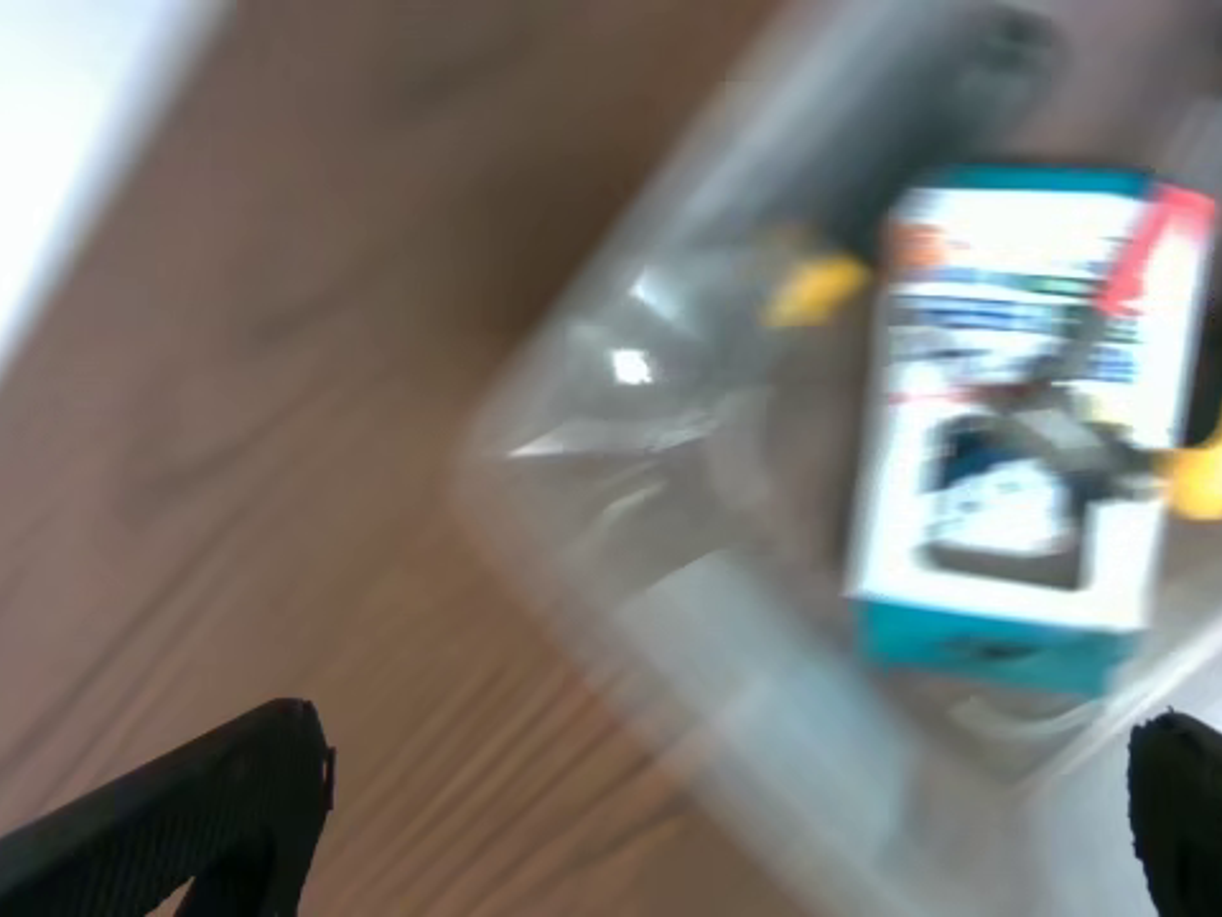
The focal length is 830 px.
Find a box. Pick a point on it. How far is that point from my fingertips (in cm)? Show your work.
Where the fingertips would meet: at (723, 752), depth ≈ 9.5 cm
Box: at (1006, 559), depth ≈ 23.6 cm
Ahead = object depth - fingertip depth = 23.6 - 9.5 = 14.1 cm
Right of the fingertips ≈ 7.9 cm
Down from the fingertips ≈ -0.5 cm
Total distance = sqrt(ahead^2 + right^2 + down^2) = sqrt(14.1^2 + 7.9^2 + (-0.5)^2) = 16.2 cm
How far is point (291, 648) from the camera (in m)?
0.338
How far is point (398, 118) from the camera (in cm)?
32.2
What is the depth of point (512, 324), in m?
0.309
